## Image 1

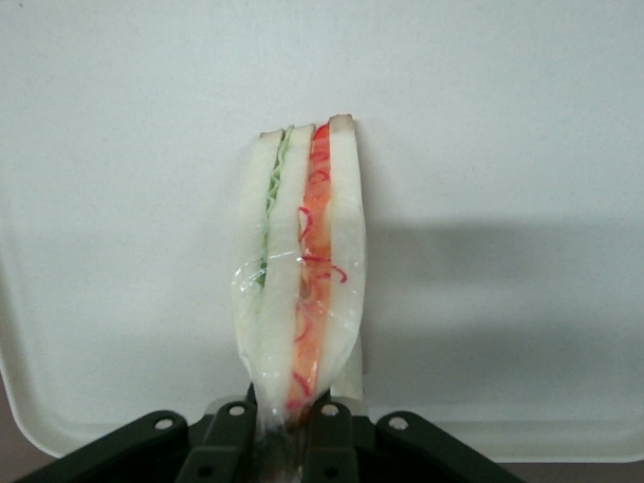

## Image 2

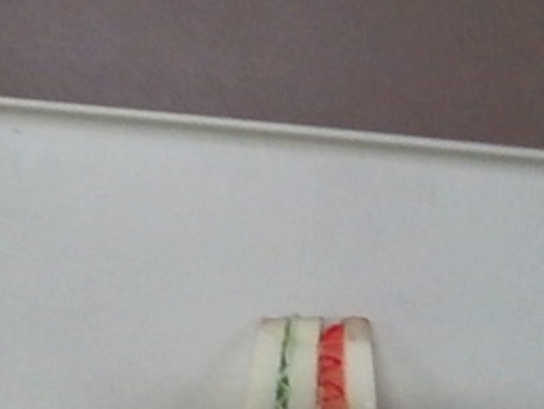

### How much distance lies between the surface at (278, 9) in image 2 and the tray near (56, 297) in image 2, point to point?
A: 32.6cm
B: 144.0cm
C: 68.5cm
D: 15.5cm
D: 15.5cm

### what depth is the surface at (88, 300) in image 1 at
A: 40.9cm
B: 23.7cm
B: 23.7cm

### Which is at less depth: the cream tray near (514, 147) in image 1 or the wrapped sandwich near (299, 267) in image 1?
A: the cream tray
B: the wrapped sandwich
B: the wrapped sandwich

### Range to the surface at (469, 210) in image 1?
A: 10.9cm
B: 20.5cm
B: 20.5cm

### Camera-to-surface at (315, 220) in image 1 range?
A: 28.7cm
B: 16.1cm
B: 16.1cm

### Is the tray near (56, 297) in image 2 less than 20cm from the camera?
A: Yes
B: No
B: No

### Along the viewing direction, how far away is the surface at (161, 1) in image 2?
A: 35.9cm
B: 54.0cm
A: 35.9cm

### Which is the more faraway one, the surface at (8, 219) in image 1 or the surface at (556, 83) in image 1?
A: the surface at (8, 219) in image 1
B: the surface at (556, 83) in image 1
A: the surface at (8, 219) in image 1

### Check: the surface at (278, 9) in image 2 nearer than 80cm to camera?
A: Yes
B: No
A: Yes

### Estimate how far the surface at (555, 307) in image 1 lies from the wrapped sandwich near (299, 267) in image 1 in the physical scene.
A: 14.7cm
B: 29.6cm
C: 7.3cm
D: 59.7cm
A: 14.7cm

